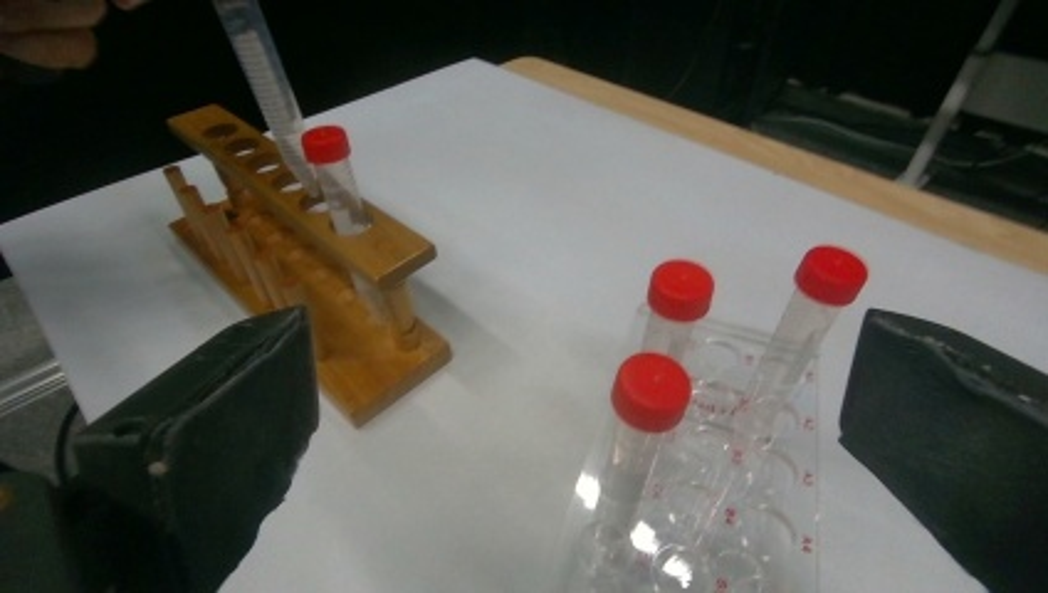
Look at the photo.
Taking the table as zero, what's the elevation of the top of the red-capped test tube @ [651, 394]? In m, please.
Approximately 0.127 m.
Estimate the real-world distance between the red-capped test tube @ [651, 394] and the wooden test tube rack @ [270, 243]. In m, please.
Approximately 0.321 m.
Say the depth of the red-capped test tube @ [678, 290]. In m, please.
Approximately 0.175 m.
